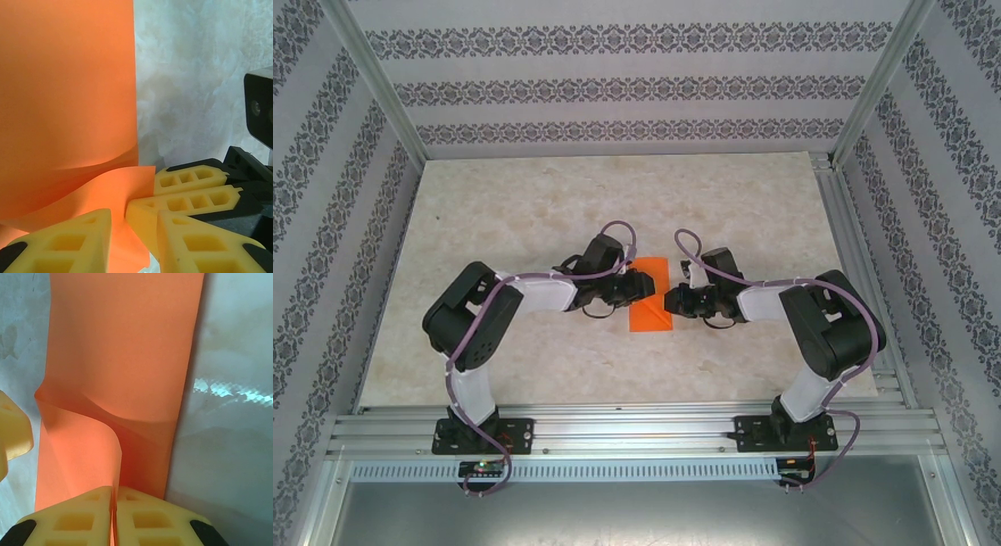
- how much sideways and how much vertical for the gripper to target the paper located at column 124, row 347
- right by 0.2 inches, up by 2.2 inches
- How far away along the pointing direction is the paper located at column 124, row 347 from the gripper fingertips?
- 1.1 inches
